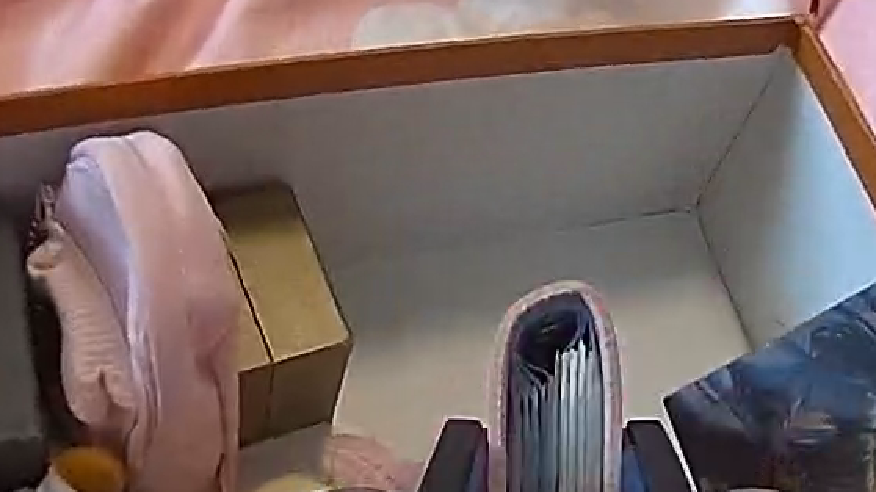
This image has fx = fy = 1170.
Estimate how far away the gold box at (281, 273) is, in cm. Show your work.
Physical span ≈ 7.9 cm
Endpoints: (270, 182), (301, 429)
Span in pixels = sqrt((301 - 270)^2 + (429 - 182)^2) = 249 px
Distance = focal length * physical span / span in pixels = 1170 * 7.9 / 249 = 37.1 cm
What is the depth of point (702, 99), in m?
0.407
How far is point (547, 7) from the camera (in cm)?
50.5
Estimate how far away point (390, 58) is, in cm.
33.5
